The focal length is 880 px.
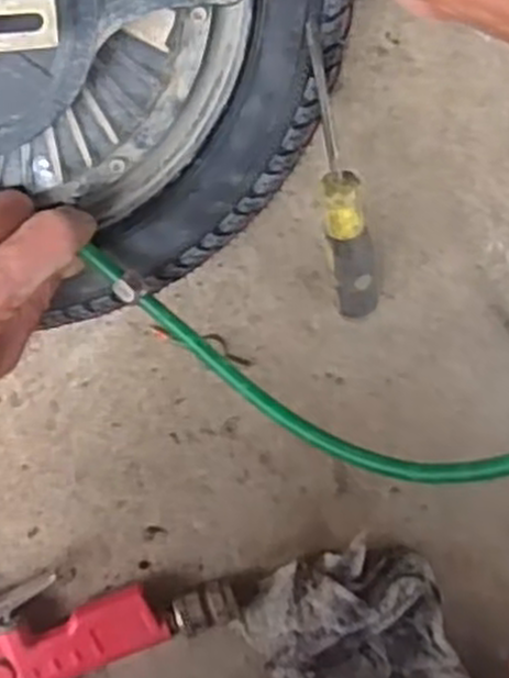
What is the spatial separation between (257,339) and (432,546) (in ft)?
0.540

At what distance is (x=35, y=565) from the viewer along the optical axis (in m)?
0.525

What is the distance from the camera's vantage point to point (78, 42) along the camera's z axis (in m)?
0.342

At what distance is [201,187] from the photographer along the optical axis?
429 mm

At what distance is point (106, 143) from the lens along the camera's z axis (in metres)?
0.404

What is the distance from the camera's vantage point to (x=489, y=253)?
0.553m

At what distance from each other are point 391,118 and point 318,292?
0.383 feet

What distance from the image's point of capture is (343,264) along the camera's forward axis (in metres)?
0.489

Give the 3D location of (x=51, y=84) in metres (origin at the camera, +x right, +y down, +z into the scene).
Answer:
(-0.085, -0.106, 0.350)

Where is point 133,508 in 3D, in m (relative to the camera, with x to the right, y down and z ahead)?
(-0.072, 0.097, 0.533)

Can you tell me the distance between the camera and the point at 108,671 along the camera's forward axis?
0.546m

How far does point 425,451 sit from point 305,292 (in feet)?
0.397

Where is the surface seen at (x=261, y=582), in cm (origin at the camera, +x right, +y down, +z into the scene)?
(0.2, 13.9, 54.3)

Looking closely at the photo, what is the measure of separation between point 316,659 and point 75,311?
250 mm

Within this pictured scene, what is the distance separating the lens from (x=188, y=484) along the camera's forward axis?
0.536 m

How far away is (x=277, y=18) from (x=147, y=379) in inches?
9.00

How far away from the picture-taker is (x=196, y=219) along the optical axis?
0.437 meters

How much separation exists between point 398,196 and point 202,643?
0.950ft
